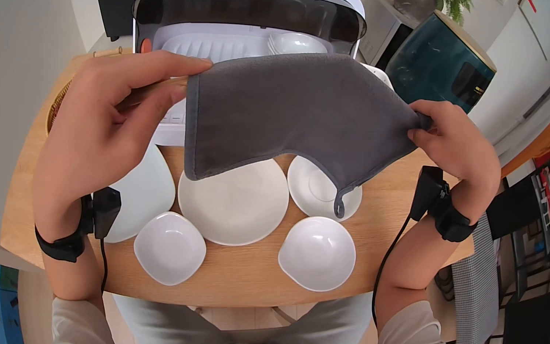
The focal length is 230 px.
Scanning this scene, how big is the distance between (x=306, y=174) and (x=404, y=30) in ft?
2.052

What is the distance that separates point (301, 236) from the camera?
0.313 m

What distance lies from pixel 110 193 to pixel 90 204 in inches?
1.08

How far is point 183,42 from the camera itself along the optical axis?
1.413ft

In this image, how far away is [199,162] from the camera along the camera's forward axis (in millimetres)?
186

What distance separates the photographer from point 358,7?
258 mm

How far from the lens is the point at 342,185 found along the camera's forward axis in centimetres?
32.6

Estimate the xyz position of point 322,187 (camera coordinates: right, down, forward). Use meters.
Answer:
(0.087, 0.028, 0.405)

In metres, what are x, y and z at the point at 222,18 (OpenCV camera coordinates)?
(-0.128, -0.377, 0.450)

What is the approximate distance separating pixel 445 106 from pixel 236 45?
1.449 ft

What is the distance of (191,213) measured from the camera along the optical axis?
32.0 centimetres

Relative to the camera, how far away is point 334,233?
32.3cm

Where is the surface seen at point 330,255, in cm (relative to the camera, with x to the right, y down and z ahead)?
(8.2, 12.3, 31.1)

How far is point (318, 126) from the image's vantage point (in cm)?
25.7

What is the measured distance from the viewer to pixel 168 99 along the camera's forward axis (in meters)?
0.136

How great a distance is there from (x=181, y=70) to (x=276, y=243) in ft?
0.936

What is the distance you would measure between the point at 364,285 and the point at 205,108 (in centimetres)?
35.9
